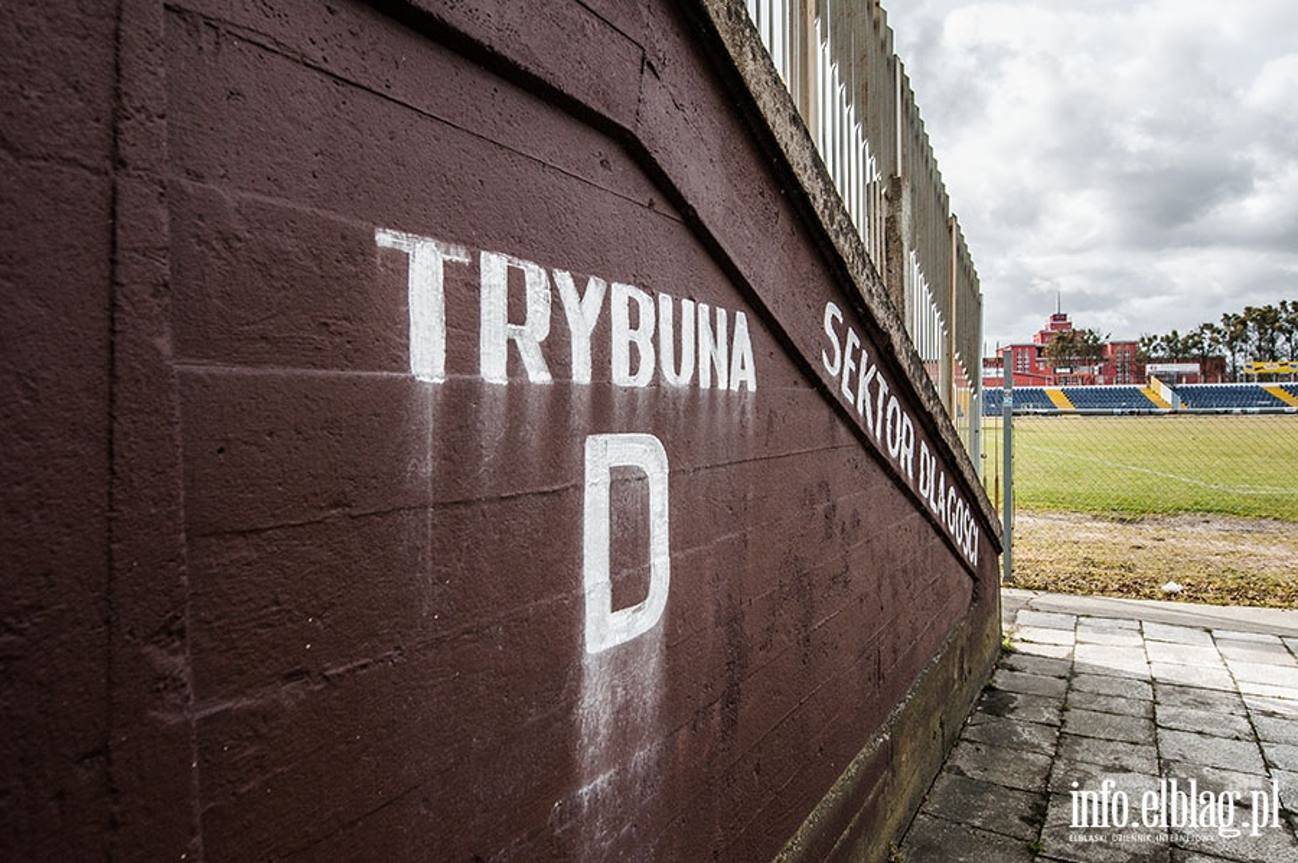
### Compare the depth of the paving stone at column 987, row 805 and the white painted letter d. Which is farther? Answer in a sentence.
I'd go with the paving stone.

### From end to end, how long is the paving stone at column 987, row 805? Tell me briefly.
around 0.51 metres

